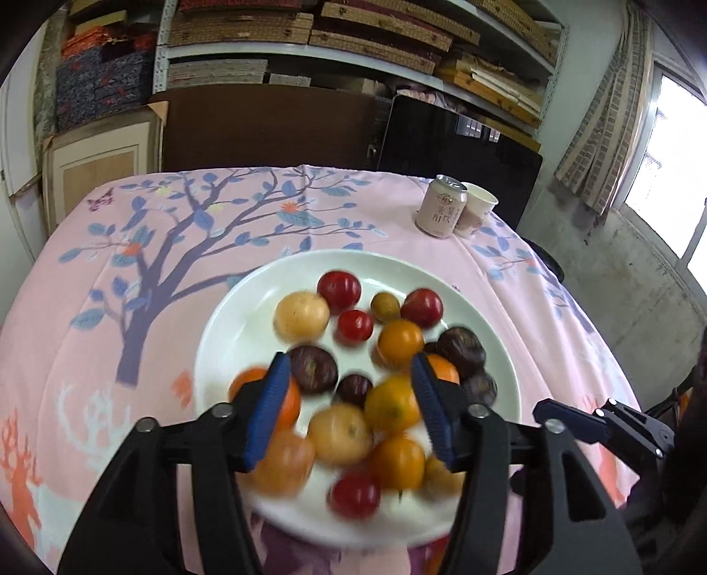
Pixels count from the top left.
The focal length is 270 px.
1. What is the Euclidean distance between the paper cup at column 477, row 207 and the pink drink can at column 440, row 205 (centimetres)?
My estimate is 7.5 cm.
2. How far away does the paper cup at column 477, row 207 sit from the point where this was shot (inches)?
15.7 in.
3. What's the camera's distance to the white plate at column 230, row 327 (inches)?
I'd say 7.5 in.
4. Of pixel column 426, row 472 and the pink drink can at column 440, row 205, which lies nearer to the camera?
pixel column 426, row 472
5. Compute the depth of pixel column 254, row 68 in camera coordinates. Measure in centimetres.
72.4 cm or so.
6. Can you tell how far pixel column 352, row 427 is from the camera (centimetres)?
Roughly 14.6 cm from the viewpoint.
